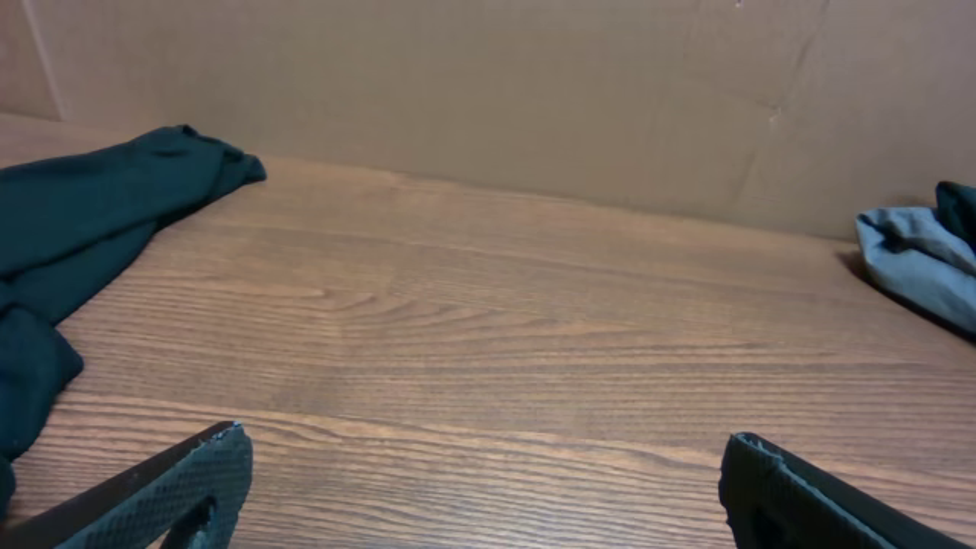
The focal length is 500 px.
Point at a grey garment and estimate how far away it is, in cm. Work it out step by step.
Position in the image: (920, 258)
Endpoints: (905, 297), (941, 227)
Size in the image = sqrt((941 - 905)^2 + (297 - 227)^2) = 79 px
Actual size ≈ 8.6 cm
Distance = focal length * actual size / size in the image = 500 * 8.6 / 79 = 54.4 cm
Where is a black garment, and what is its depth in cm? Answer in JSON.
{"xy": [86, 203], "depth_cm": 38.0}
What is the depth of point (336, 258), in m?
0.424
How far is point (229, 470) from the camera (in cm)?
8.8
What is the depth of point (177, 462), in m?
0.075
